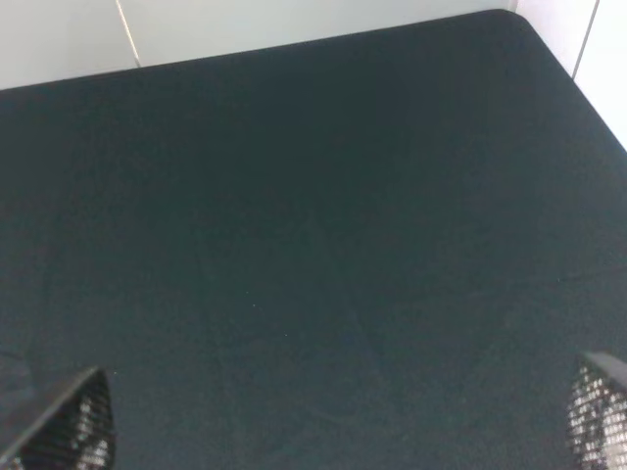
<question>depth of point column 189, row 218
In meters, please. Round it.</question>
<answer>0.50</answer>
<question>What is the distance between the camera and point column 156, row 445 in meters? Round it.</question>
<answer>0.38</answer>
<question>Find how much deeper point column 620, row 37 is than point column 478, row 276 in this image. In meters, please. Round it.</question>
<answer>0.07</answer>
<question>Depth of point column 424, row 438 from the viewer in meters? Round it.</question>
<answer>0.37</answer>
